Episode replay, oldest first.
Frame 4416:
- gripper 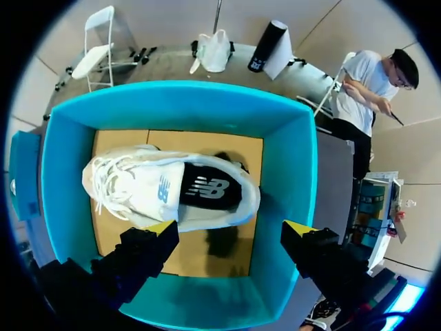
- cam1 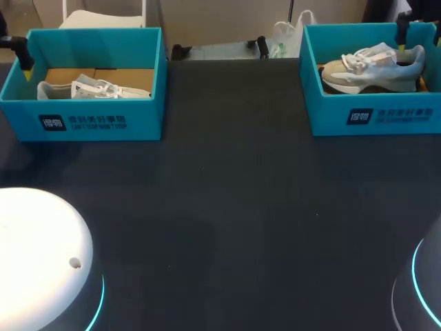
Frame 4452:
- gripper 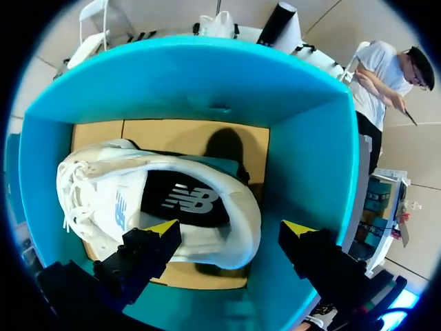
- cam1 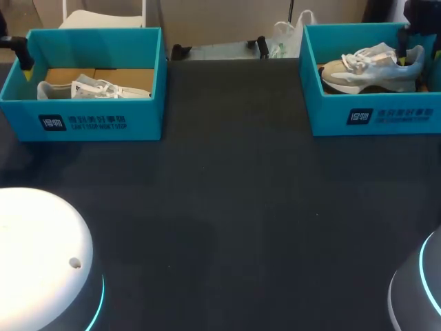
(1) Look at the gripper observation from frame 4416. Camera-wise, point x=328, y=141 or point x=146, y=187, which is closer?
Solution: point x=146, y=187
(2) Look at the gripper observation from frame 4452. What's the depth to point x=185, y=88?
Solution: approximately 9.3 cm
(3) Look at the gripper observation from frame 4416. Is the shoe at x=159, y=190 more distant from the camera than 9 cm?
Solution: yes
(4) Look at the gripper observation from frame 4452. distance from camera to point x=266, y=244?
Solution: approximately 16.6 cm
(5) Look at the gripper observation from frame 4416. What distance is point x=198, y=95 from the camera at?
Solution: approximately 12.5 cm
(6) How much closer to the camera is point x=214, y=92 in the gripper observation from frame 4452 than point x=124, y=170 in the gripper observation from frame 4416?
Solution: 3.9 cm
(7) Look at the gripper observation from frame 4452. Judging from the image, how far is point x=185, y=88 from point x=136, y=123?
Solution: approximately 11.9 cm
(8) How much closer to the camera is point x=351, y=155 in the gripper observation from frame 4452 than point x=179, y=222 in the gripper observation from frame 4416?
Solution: 9.4 cm
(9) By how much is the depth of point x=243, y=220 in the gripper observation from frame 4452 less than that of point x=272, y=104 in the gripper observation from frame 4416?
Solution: 6.2 cm
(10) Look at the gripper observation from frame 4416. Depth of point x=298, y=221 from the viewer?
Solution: approximately 14.0 cm
